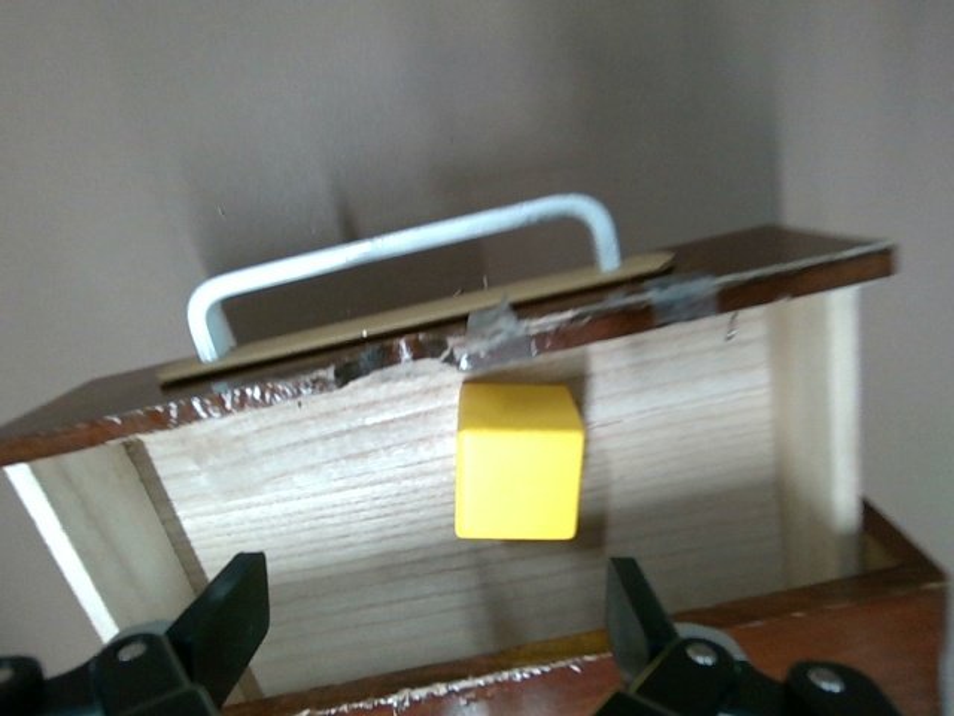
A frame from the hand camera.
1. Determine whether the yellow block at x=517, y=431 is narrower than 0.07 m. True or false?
True
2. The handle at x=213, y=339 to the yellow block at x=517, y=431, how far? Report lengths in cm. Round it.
Straight-line distance, the handle at x=213, y=339 to the yellow block at x=517, y=431: 13 cm.
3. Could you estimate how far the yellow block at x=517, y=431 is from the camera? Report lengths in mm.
Seen from the camera, the yellow block at x=517, y=431 lies at a depth of 216 mm.
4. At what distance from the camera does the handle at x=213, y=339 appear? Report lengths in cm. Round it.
In this image, the depth of the handle at x=213, y=339 is roughly 23 cm.
